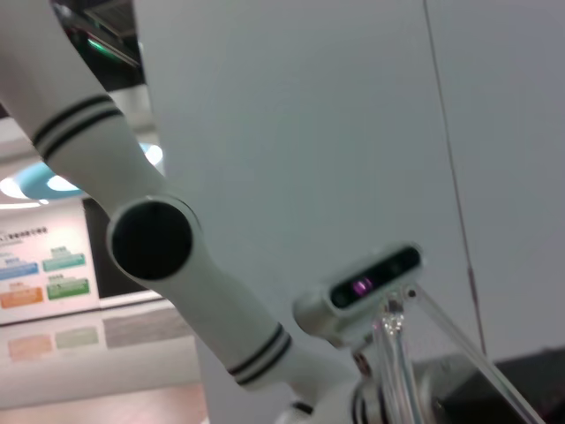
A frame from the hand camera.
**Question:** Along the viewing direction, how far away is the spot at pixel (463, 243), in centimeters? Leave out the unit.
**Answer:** 66.8

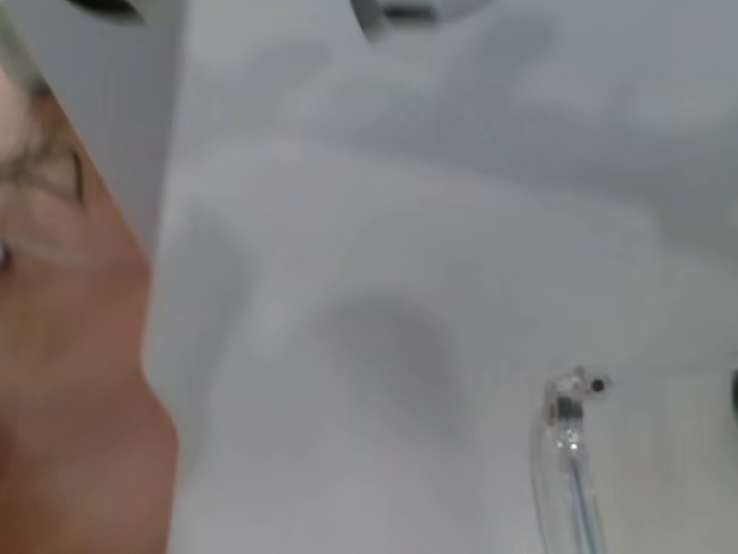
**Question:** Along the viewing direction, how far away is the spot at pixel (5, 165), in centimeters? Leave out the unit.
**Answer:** 197.2

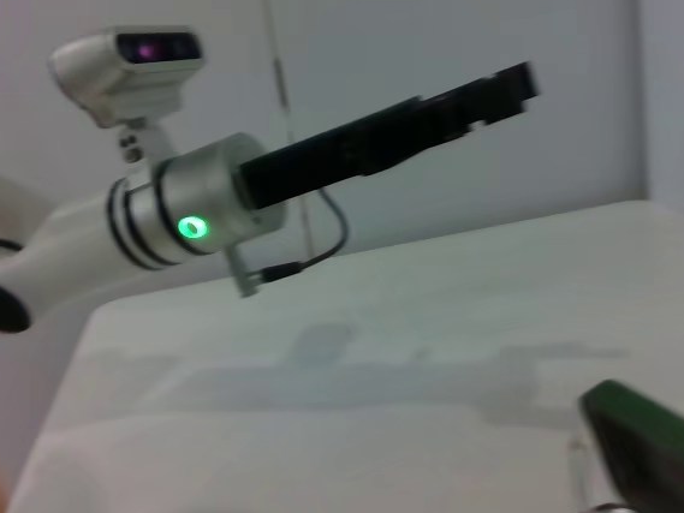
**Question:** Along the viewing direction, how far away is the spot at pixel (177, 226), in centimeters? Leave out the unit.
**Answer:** 39.5

